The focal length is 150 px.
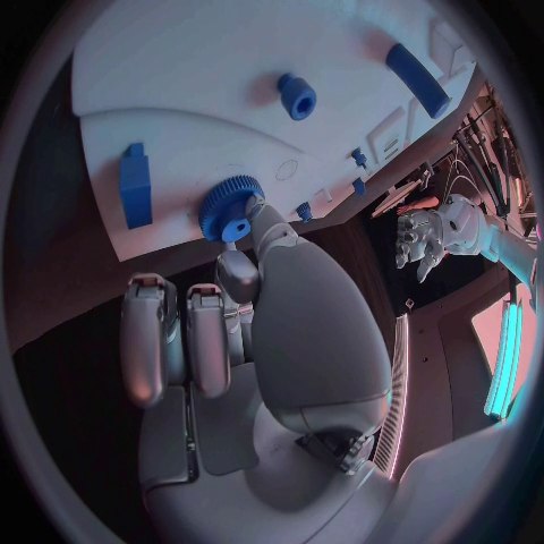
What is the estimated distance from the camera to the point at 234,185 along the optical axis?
0.341 feet

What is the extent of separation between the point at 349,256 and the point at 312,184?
141.1 cm

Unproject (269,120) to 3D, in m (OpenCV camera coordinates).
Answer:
(0.001, -0.059, 0.061)

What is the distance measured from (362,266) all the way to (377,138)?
1753mm

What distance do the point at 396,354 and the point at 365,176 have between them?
239.2cm

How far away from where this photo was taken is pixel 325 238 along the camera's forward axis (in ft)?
3.69

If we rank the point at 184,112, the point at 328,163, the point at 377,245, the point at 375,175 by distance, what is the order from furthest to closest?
the point at 377,245, the point at 375,175, the point at 328,163, the point at 184,112

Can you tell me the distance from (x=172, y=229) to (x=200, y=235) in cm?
3.6

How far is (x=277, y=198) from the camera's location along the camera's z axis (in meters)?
0.17

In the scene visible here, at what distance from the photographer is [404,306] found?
2066mm

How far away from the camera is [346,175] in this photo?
195 mm

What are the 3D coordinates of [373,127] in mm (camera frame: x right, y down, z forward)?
(112, -123, 111)

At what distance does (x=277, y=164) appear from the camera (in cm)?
11.5

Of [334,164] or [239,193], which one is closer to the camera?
[239,193]

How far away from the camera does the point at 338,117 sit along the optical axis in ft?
0.27

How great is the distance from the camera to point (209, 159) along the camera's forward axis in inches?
3.09

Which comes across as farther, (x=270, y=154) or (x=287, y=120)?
(x=270, y=154)

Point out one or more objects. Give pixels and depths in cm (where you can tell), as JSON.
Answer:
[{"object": "gear", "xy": [231, 209], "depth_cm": 11.4}, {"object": "blue block", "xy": [135, 185]}]
